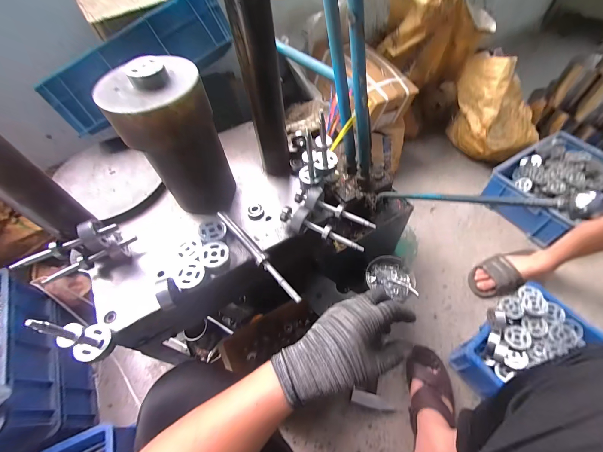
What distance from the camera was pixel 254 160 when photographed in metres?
0.669

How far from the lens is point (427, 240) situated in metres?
1.043

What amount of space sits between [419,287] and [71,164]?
1051 millimetres

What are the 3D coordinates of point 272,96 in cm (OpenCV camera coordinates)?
(-5.2, -23.1, 49.4)

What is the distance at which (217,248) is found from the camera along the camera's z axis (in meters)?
0.511

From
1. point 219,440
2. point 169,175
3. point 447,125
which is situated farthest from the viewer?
point 447,125

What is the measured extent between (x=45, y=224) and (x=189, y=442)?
1.362 feet

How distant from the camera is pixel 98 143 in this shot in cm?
68.8

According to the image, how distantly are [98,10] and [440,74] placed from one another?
1.151 meters

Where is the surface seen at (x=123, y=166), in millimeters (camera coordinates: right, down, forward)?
(-420, -140, 657)

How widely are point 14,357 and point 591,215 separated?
40.37 inches

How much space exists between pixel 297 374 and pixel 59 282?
0.499m

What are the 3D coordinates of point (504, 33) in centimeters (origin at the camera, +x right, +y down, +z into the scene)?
(141.4, -134.2, 193.8)

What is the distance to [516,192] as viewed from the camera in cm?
97.0

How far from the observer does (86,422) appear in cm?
73.3

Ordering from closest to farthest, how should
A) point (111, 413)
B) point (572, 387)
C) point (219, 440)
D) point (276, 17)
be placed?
point (219, 440)
point (572, 387)
point (111, 413)
point (276, 17)

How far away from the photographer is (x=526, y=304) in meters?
0.691

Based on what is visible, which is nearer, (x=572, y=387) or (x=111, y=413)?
(x=572, y=387)

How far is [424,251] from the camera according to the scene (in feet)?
3.367

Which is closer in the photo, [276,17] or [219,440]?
[219,440]

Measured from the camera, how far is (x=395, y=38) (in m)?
1.100

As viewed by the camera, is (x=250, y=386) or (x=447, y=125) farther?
(x=447, y=125)

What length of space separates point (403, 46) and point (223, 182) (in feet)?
2.940
